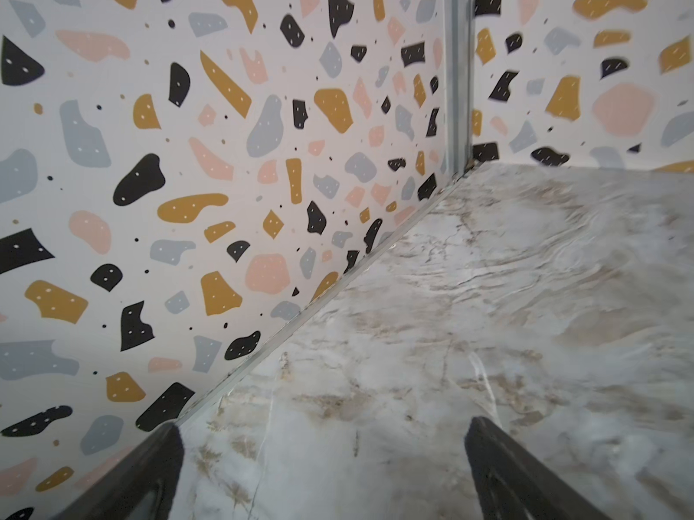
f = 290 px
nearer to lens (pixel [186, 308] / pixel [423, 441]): Pixel [423, 441]
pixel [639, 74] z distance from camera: 15.2 inches
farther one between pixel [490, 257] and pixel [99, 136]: Pixel [490, 257]
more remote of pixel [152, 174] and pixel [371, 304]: Pixel [371, 304]
